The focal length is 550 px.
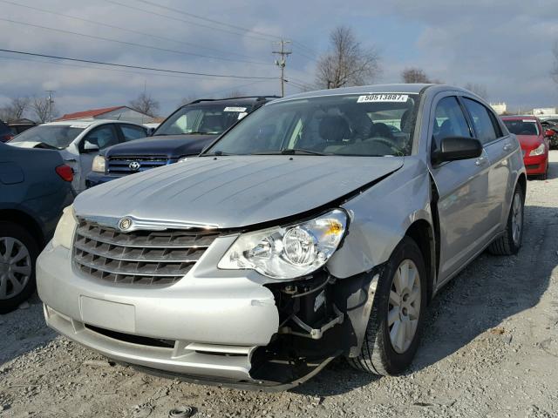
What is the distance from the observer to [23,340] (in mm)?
3846

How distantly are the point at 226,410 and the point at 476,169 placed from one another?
2647mm

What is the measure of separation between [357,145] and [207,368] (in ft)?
6.37

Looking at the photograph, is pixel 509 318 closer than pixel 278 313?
No

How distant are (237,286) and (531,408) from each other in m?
1.63

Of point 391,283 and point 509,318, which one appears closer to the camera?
point 391,283

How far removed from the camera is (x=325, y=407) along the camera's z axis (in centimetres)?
282

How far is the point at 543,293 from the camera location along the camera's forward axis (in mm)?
4410

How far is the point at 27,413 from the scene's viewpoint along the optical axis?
2.86 meters

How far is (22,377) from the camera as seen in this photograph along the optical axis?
10.8ft

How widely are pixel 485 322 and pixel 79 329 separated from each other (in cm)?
270

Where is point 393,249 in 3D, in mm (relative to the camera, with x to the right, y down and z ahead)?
(603, 213, 2877)

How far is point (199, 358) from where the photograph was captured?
8.14 ft

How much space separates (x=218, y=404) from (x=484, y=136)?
11.3ft

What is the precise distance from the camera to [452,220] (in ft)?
12.1

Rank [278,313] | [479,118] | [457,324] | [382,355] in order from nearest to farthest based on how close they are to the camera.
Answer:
[278,313] < [382,355] < [457,324] < [479,118]

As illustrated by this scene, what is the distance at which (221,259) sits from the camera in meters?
2.50

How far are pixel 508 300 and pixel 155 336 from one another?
296cm

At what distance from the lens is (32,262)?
15.0 ft

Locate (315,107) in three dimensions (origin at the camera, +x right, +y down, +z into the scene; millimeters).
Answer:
(280, -787, 4238)

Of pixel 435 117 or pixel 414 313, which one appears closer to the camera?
pixel 414 313

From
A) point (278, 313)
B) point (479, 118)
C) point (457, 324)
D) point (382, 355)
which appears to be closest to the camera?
point (278, 313)

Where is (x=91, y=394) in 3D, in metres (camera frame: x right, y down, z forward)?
(-1.03, 1.03, 3.02)
